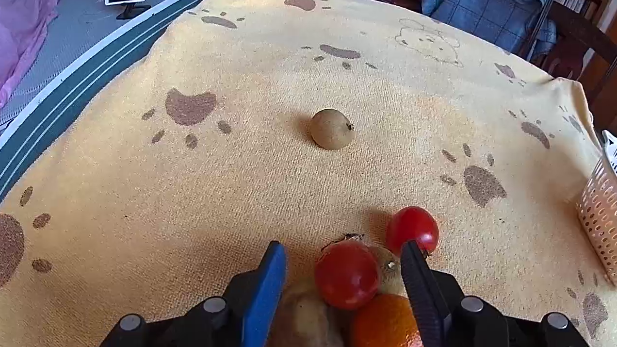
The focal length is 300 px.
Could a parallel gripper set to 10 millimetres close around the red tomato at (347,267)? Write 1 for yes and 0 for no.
0
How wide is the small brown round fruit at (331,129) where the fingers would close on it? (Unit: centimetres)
2.5 centimetres
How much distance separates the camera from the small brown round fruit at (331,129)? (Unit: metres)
0.188 metres
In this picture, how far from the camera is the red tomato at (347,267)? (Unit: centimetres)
11.0 centimetres
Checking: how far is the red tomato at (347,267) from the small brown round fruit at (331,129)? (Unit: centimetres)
10.1 centimetres
